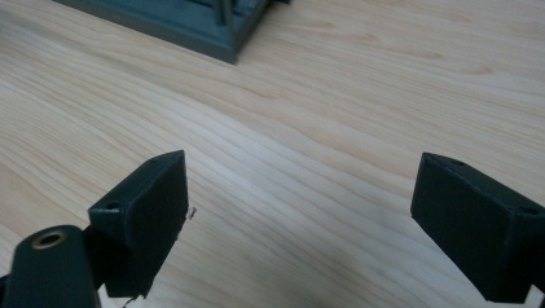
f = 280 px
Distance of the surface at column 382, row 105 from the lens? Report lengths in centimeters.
About 17.8 cm
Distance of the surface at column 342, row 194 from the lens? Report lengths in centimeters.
About 14.5 cm
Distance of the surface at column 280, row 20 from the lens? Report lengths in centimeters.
About 23.4 cm
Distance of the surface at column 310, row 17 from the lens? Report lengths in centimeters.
About 23.5 cm
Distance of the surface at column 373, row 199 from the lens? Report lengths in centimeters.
About 14.2 cm
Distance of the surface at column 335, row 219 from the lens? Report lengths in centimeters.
About 13.8 cm
